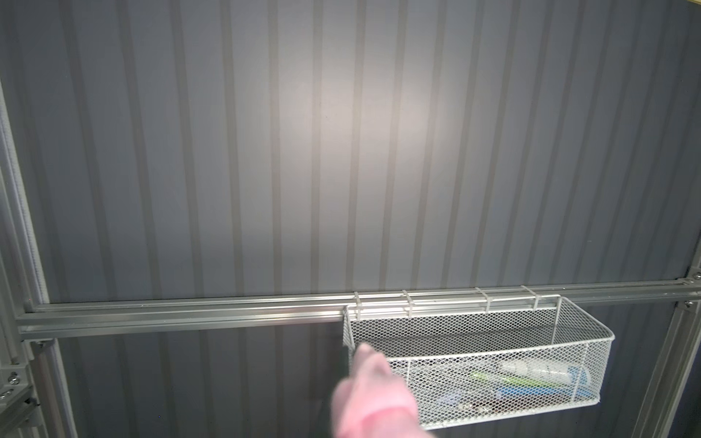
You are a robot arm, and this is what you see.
How far away does pixel (352, 106) sit from the point where this was shot? Reply in plain English.
It's 34.9 cm away.
Is pixel (67, 280) nearer than 70 cm to the camera or not? Write 1 for yes and 0 for no.
1
Seen from the camera, which is farther off, pixel (325, 333) or pixel (133, 233)? Reply in plain English.
It would be pixel (325, 333).
What's the depth to pixel (145, 244)? Reply in plain English.
Somewhere near 34.2 cm.
Give me the depth of pixel (75, 175). Reply in plain English.
It's 31.1 cm away.
Estimate depth: pixel (247, 149). Reply in plain English.
Depth: 33.9 cm.
